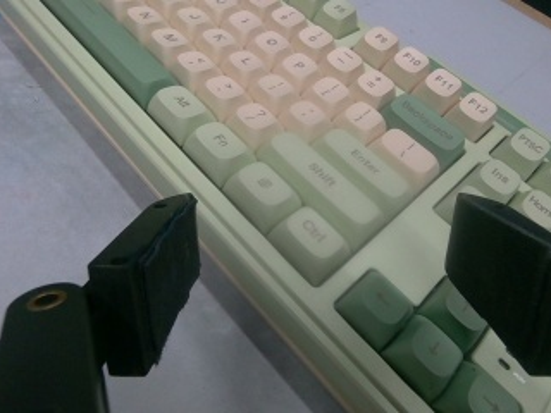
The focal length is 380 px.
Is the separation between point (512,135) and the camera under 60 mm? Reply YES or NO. NO
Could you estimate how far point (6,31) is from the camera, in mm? 189 mm
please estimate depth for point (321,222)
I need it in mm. 121 mm
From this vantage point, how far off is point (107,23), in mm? 163 mm
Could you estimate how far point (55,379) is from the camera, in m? 0.049 m
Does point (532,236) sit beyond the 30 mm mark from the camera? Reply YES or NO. YES
